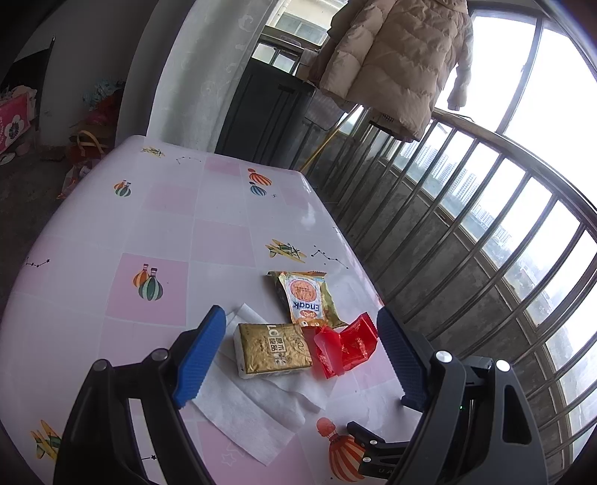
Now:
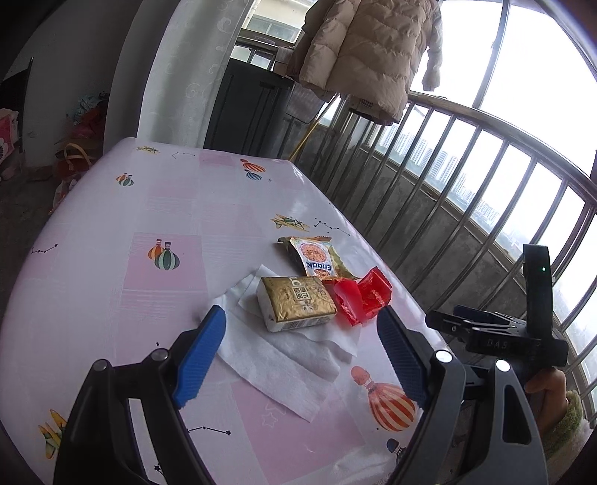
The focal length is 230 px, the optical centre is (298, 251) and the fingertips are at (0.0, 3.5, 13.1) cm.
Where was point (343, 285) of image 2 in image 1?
[325, 335]
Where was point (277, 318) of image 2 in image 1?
[247, 370]
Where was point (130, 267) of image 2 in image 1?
[114, 293]
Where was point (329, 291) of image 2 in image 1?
[307, 342]
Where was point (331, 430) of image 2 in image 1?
[286, 475]
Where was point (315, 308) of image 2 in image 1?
[289, 361]
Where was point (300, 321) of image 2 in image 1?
[271, 373]
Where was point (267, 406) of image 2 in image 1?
[228, 447]
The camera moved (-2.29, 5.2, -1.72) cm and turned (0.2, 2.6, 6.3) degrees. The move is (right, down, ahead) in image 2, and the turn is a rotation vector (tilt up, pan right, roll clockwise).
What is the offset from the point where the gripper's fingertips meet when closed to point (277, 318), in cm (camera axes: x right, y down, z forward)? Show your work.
Match in image 1: (247, 370)
Lens distortion: too large to triangulate
Depth ~ 19.7 cm
Right of the camera ~ -1.9 cm
Down from the camera ~ 6.0 cm
Offset = (right, down, depth) - fingertips = (-1.9, 6.0, 19.7) - (0.0, 3.5, 13.1) = (-1.9, 2.5, 6.6) cm
Is that point where the fingertips would close? no
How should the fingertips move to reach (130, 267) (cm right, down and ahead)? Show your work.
Match in image 1: (114, 293)
Lens distortion: too large to triangulate
Depth ~ 19.5 cm
Right of the camera ~ -17.7 cm
Down from the camera ~ 1.8 cm
Offset = (right, down, depth) - fingertips = (-17.7, 1.8, 19.5) - (0.0, 3.5, 13.1) = (-17.7, -1.7, 6.4) cm
Is that point where the fingertips would close? no
